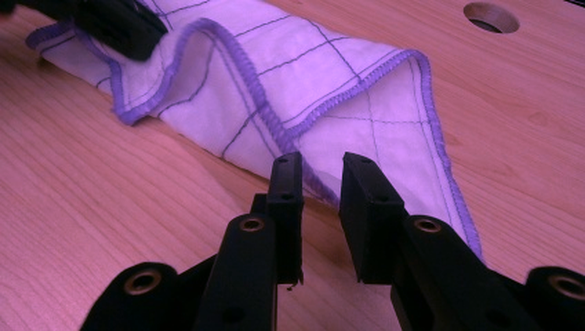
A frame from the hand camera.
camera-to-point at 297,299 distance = 13.2 centimetres.
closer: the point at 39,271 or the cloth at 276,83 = The point at 39,271.
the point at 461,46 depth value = 24.2 centimetres.
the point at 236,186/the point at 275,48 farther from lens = The point at 275,48.
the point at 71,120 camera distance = 17.4 centimetres.
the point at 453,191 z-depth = 16.3 centimetres.
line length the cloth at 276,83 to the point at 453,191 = 11.5 centimetres.
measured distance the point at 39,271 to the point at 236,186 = 9.3 centimetres.
